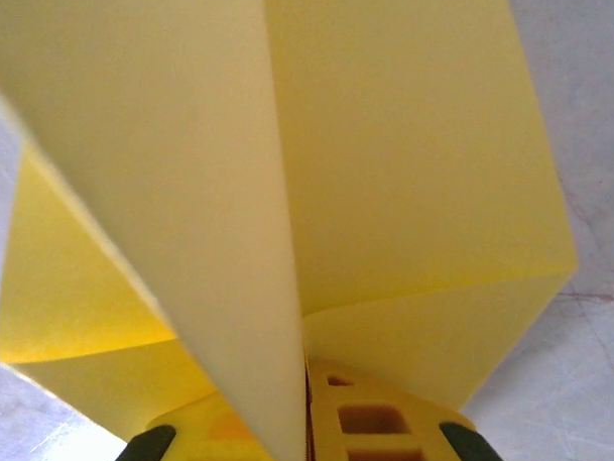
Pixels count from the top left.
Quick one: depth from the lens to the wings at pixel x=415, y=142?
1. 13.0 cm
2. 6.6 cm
2. 6.6 cm
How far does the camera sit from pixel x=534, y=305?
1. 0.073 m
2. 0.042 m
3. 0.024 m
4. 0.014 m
1. 0.073 m
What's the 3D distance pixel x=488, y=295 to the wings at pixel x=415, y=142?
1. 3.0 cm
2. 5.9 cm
1. 3.0 cm
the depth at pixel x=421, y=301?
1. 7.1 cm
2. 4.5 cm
1. 7.1 cm
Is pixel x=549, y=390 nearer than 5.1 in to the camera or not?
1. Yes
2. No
1. Yes
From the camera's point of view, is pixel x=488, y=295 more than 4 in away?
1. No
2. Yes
1. No
